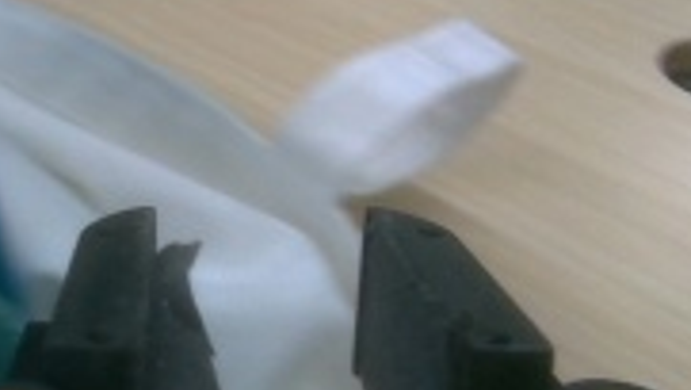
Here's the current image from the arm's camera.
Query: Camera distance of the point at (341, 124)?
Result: 32.2 cm.
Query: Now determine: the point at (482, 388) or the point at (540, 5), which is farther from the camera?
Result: The point at (540, 5).
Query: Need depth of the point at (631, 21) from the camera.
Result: 43.3 cm.
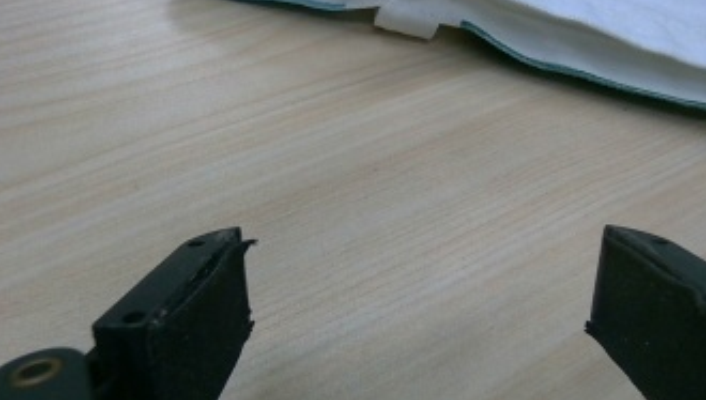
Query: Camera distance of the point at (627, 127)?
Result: 20.9 cm.
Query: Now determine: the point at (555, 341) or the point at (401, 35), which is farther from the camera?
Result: The point at (401, 35).
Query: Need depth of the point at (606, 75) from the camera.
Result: 21.5 cm.
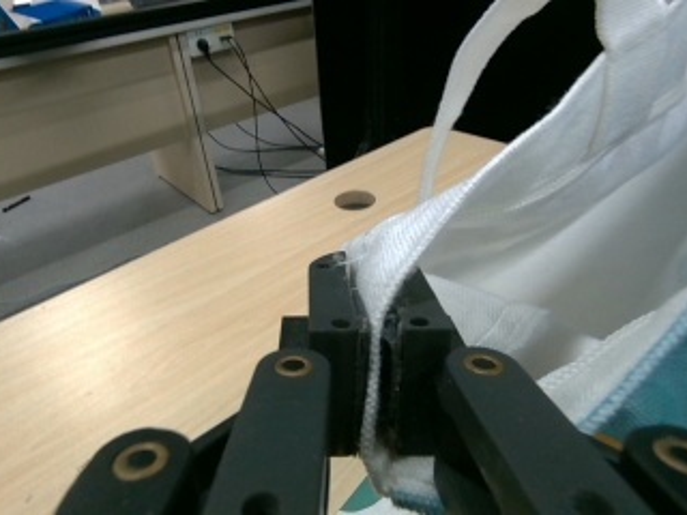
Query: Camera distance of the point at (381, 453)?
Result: 8.7 cm.
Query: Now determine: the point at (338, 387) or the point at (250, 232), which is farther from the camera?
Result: The point at (250, 232).
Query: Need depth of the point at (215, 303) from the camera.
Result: 41.5 cm.
